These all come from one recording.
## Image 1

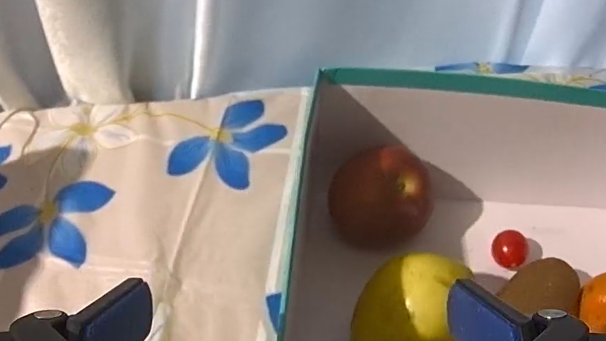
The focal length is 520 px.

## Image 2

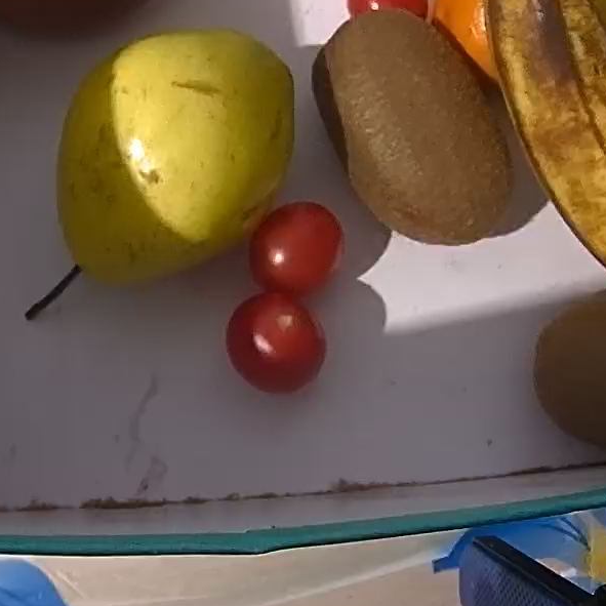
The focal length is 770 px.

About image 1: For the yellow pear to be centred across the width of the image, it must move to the left.
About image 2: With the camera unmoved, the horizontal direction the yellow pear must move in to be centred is right.
